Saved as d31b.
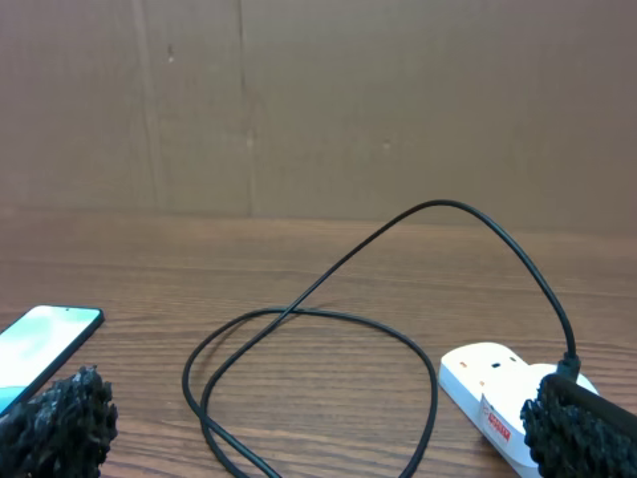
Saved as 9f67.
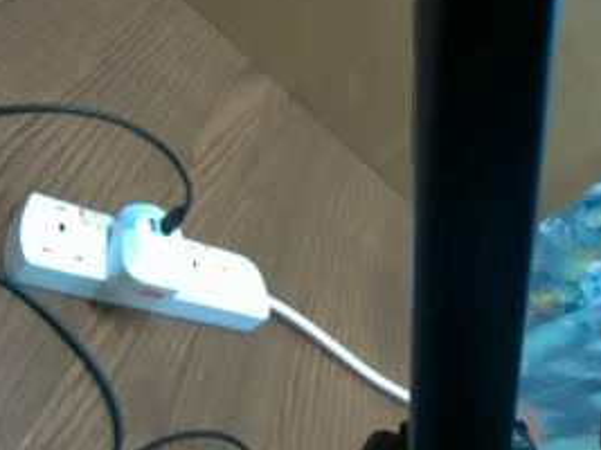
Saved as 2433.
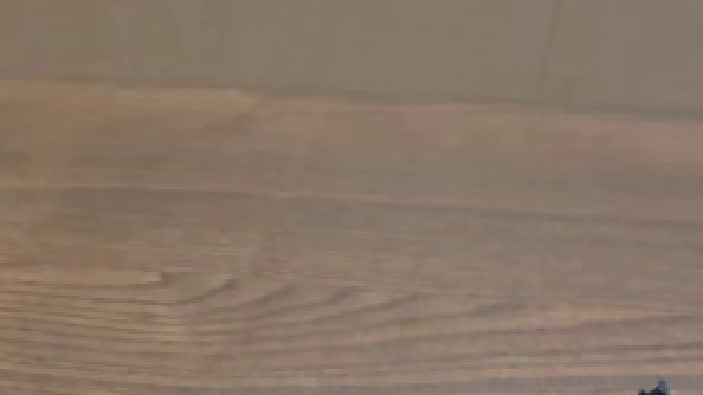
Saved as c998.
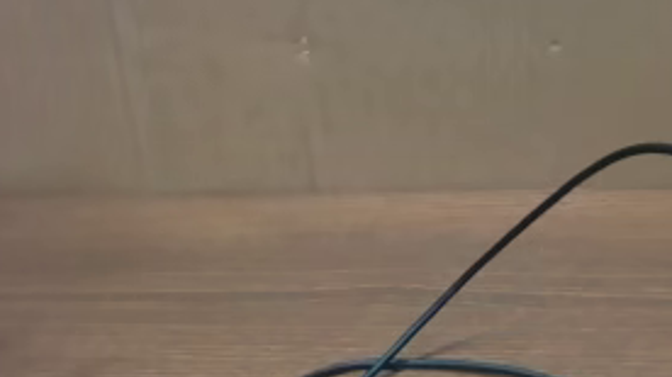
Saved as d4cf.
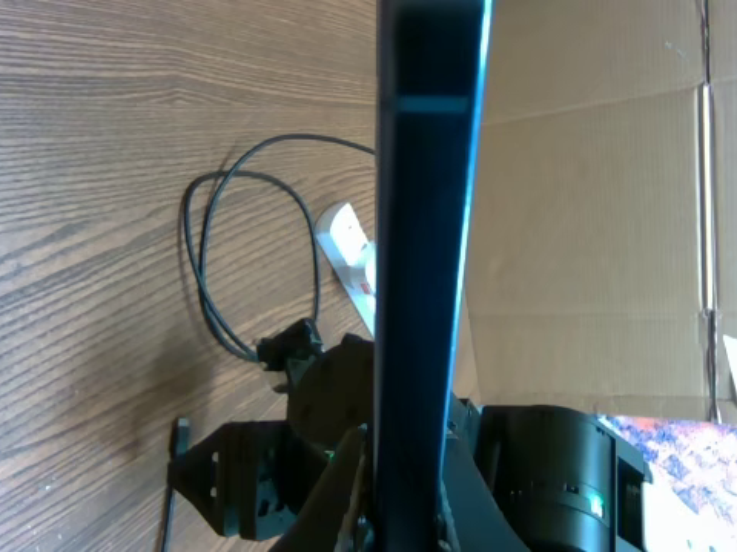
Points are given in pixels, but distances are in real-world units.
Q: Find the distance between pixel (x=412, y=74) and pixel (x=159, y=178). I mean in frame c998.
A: 23.6 centimetres.
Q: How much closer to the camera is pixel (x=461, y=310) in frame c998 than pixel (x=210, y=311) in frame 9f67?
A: 12.1 centimetres.
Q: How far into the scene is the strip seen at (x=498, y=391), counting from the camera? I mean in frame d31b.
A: 26.5 centimetres.
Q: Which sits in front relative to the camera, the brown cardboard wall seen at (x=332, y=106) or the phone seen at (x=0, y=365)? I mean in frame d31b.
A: The phone.
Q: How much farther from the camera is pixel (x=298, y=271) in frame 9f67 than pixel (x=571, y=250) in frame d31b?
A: 18.6 centimetres.
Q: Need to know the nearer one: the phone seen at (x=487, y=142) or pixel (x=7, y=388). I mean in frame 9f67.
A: The phone seen at (x=487, y=142).
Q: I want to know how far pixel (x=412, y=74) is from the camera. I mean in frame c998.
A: 60.9 centimetres.
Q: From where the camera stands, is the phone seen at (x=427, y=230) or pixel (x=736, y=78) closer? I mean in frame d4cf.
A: The phone seen at (x=427, y=230).
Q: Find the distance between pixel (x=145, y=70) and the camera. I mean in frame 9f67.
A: 76.0 centimetres.
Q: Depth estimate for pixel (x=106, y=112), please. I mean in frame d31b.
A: 61.6 centimetres.
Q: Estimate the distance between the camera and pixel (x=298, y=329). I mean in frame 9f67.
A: 67.9 centimetres.
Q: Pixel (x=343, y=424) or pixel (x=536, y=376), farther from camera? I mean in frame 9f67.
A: Pixel (x=536, y=376).
